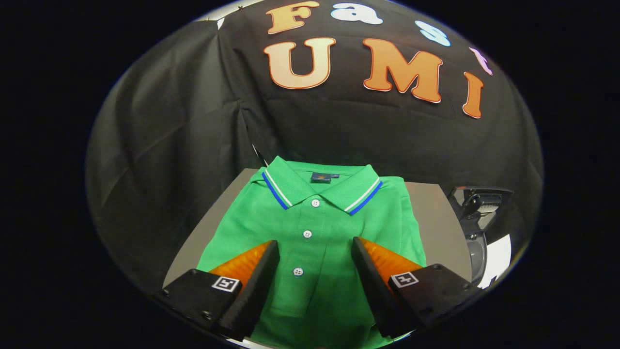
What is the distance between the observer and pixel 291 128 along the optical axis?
0.812 m

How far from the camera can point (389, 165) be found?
0.808 metres

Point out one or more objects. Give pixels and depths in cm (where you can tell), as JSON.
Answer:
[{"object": "grey table", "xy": [433, 213], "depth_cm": 20.6}, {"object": "washing machine", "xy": [477, 218]}, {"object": "folded green polo shirt", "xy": [315, 227], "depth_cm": 17.1}]

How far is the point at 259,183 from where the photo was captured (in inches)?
9.47

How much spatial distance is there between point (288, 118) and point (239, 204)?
2.314 feet

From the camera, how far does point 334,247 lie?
14.9 cm

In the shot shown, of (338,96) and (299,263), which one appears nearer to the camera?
(299,263)

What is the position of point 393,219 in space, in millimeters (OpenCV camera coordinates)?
(94, 52, 168)

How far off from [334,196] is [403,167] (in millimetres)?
768

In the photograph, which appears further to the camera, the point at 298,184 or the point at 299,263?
the point at 298,184

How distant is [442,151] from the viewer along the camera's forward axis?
638mm

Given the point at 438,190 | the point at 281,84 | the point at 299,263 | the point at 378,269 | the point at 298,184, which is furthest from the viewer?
the point at 281,84

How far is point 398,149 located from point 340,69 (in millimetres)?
529

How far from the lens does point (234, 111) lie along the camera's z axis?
72.6cm

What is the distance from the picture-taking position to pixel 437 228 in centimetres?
17.8

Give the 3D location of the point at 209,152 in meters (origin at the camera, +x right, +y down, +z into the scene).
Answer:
(-0.536, -0.166, 0.671)

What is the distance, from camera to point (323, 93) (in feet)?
2.055

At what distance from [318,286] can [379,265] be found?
0.206 ft
